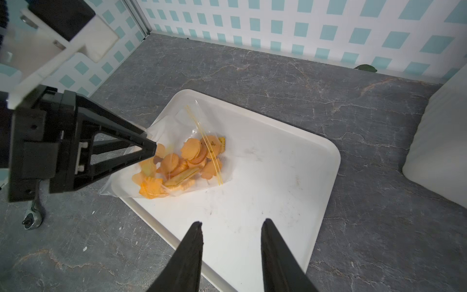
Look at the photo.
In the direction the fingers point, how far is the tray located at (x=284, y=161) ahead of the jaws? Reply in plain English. Estimated 19.0 cm.
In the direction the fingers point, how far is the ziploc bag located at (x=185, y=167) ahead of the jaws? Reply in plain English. Estimated 18.7 cm.
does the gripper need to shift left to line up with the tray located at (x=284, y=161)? no
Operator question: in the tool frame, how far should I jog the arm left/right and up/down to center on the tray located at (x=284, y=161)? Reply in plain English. The sideways and vertical offset from the gripper's axis to the tray located at (x=284, y=161) is 9.8 cm to the right and 7.6 cm down.
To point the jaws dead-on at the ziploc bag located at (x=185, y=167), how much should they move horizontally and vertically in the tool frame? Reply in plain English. You'd move 8.3 cm to the left and 8.7 cm down.
